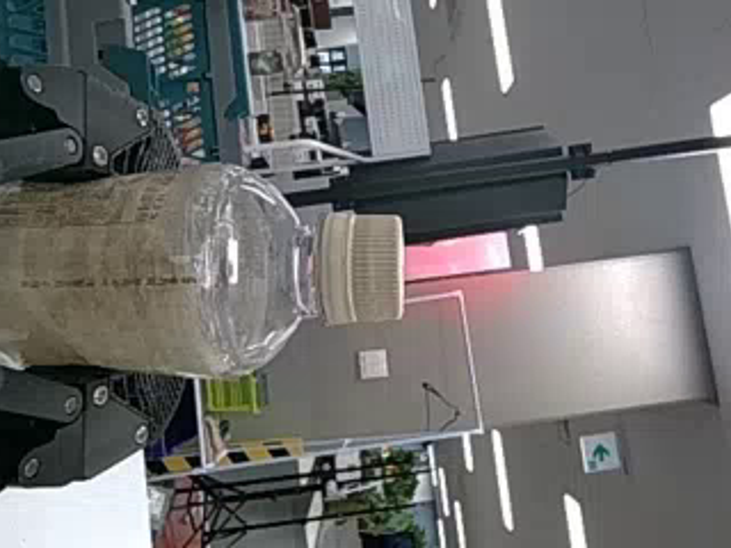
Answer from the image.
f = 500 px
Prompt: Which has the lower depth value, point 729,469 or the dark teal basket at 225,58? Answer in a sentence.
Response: The closer one is the dark teal basket at 225,58.

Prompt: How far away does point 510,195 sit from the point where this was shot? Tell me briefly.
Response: 1.64 m.

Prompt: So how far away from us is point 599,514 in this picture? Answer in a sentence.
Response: Point 599,514 sits about 3.52 m away.

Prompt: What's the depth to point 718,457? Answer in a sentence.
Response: That's 2.28 m.

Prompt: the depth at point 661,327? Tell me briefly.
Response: Depth: 2.29 m.

